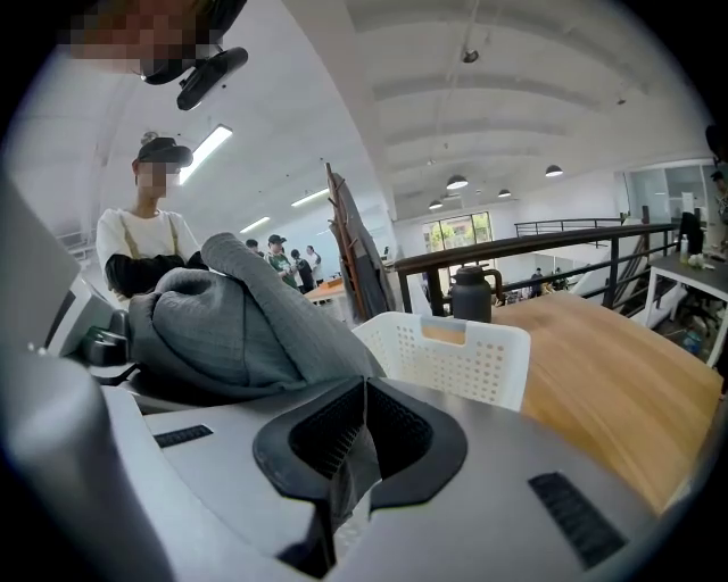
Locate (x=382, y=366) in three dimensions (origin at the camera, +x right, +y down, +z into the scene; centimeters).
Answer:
(3.4, 15.5, 33.0)

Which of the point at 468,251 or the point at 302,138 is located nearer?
the point at 468,251

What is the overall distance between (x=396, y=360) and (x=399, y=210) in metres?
6.833

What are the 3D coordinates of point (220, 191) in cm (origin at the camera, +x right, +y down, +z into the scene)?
(-343.8, -233.0, 298.4)

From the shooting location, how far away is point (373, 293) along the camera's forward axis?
1.112 metres

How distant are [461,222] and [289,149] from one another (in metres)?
6.410

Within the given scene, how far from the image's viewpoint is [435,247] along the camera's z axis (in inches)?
259.77

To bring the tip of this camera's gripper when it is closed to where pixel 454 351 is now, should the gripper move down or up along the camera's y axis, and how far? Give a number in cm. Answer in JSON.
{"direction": "down", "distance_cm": 4.2}

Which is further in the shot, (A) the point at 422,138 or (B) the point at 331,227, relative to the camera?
(A) the point at 422,138

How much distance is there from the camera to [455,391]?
24.8cm

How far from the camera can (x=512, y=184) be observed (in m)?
4.481

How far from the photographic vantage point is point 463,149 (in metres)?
3.503

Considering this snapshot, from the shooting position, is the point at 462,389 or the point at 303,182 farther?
the point at 303,182

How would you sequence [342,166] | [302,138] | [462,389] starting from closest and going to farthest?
[462,389] < [302,138] < [342,166]

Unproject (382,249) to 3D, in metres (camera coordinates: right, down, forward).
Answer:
(0.634, -1.550, 6.401)

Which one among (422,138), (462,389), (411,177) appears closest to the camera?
(462,389)

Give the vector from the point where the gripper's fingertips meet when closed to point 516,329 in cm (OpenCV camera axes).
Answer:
(19.1, -0.5, 6.1)

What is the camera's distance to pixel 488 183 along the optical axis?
4984mm

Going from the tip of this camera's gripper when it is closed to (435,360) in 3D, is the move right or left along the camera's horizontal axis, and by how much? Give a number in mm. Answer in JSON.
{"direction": "right", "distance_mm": 125}

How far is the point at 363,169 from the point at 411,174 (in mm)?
1516

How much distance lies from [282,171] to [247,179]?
33.12 inches

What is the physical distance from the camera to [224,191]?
307.1 centimetres

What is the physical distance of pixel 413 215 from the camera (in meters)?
6.291

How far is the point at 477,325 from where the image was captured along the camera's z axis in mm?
206

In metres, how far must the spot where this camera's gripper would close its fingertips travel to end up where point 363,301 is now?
1.000

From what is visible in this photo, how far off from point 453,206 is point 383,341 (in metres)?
7.381

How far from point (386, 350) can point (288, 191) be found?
211.90 inches
